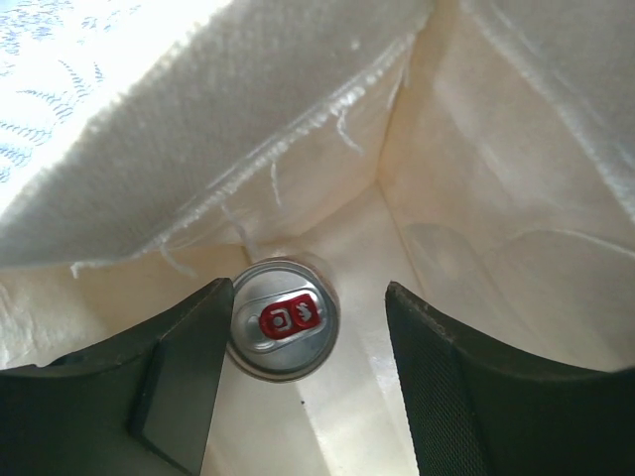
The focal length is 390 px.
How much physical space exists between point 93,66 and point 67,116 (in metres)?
0.044

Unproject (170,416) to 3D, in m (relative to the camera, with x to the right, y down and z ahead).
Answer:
(-0.032, 0.040, 0.088)

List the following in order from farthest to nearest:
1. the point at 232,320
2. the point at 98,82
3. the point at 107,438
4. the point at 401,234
the point at 98,82, the point at 401,234, the point at 232,320, the point at 107,438

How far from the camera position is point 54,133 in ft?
1.001

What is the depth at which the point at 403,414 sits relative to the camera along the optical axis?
286 mm

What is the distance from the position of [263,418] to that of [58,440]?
0.253 m

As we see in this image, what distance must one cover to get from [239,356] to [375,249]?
0.153m

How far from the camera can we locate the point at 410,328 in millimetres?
112

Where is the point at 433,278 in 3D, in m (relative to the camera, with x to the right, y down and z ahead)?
(0.079, 0.024, 0.250)

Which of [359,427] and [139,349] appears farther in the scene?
[359,427]

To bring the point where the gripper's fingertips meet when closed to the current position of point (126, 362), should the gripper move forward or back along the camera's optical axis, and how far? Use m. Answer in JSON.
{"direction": "back", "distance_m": 0.078}

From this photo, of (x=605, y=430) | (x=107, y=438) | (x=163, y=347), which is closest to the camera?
(x=605, y=430)

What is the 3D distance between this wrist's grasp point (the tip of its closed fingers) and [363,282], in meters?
0.144

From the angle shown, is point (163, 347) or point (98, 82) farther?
point (98, 82)

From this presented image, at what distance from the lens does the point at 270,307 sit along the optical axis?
0.160m

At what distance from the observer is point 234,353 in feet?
0.527

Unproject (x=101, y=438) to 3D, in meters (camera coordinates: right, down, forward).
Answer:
(-0.034, 0.032, 0.062)

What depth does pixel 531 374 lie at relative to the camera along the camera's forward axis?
2.51 inches

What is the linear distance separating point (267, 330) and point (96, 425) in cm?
10.2

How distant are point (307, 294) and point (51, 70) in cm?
29.7

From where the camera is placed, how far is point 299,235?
0.933ft

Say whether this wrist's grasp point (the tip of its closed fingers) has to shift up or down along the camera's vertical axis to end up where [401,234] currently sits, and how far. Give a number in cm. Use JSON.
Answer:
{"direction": "up", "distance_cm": 2.3}

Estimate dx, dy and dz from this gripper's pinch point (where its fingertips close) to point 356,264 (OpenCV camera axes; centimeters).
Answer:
(3.6, -0.1, 13.8)

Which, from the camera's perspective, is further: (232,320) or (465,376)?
(232,320)

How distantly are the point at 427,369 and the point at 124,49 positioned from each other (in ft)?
1.076

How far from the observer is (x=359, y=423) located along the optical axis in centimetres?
28.7

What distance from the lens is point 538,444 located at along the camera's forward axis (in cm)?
5.5
